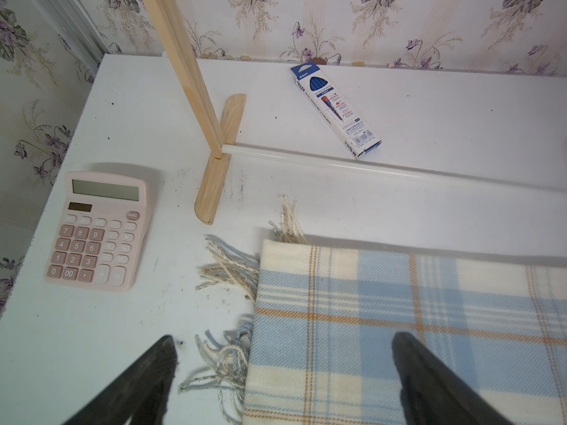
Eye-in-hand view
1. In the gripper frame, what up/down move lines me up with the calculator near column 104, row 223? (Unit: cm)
down: 7.7 centimeters
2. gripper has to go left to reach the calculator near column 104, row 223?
yes
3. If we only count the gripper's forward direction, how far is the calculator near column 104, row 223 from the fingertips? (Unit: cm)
22.5 centimeters
